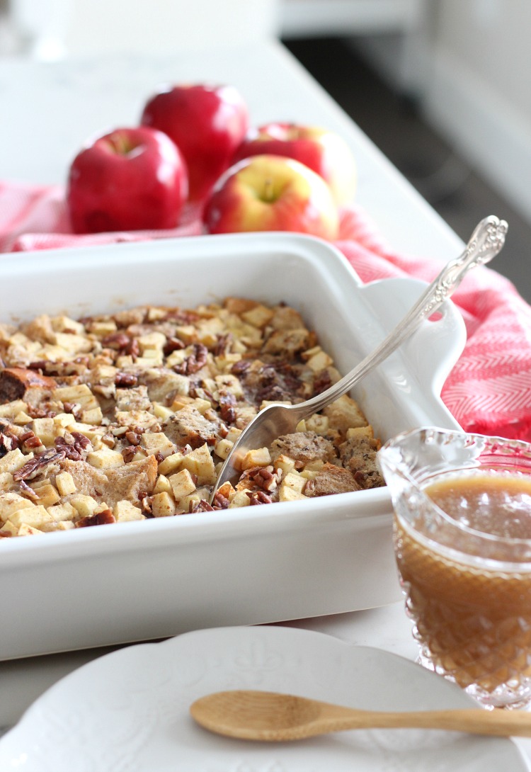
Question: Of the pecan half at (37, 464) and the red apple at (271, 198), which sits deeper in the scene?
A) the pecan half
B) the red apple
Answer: B

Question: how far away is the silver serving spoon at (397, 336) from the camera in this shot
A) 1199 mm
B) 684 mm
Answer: B

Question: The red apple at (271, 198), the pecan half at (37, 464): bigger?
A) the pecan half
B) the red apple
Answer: B

